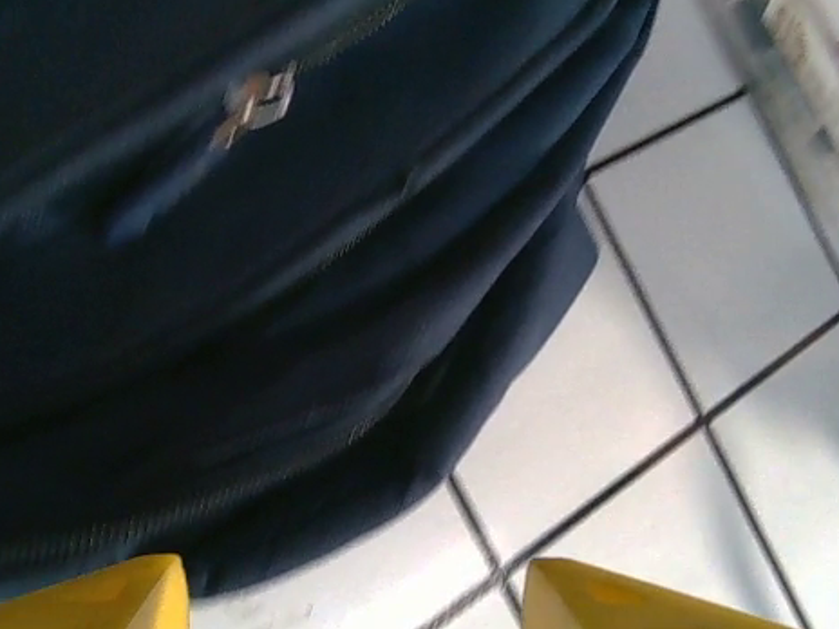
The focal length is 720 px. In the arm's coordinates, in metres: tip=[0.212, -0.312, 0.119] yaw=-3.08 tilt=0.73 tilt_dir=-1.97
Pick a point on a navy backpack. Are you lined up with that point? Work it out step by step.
Navy backpack: pixel (178, 237)
Going straight down, the gripper lands at: (242, 543)
Gap right in the picture: about -0.017 m
Gap up in the picture: about 0.062 m
Picture right, in the arm's axes = (cos(yaw), sin(yaw)) = (cos(-3.08), sin(-3.08)) = (-0.998, -0.062)
Picture up, in the arm's axes = (-sin(yaw), cos(yaw)) = (0.062, -0.998)
Move = gap right * picture right + gap up * picture up = -0.017 * (-0.998, -0.062) + 0.062 * (0.062, -0.998) = (0.021, -0.061) m
Goal = tip + move = (0.212, -0.312) + (0.021, -0.061) = (0.233, -0.373) m
Distance to move = sqrt(0.021^2 + (-0.061)^2) = 0.065 m
Lined up (within 0.02 m)? 0.065 >= 0.02, so no
